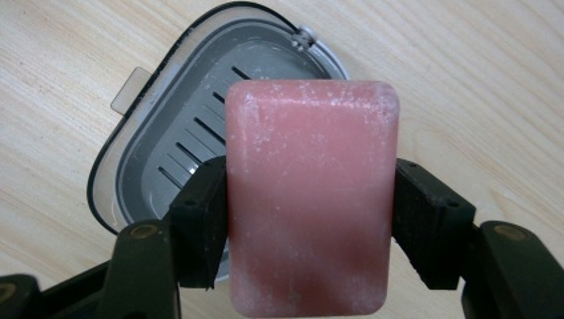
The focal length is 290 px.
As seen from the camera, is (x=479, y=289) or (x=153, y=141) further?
(x=153, y=141)

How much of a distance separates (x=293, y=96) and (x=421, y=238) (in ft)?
0.16

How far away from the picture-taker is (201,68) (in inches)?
5.79

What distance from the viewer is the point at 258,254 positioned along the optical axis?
8.1 cm

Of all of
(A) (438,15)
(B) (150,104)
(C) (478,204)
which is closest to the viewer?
(B) (150,104)

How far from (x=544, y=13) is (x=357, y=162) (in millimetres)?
197

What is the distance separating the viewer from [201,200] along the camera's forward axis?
0.230 ft

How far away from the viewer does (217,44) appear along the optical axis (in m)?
0.14

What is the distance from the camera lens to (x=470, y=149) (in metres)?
0.19

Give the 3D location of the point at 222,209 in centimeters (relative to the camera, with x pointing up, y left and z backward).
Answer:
(-1.4, 1.7, -8.2)

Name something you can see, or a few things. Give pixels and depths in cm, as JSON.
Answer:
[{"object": "slotted dish", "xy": [165, 142], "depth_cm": 15.2}]

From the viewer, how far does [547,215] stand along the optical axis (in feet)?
0.66

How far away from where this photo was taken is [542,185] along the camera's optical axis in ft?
0.65

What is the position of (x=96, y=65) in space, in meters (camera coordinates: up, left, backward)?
(0.055, 0.109, -0.170)

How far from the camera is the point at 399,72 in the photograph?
0.18 m

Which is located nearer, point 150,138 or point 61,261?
point 150,138

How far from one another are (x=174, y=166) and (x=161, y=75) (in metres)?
0.05

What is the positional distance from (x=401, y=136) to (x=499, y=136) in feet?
0.22
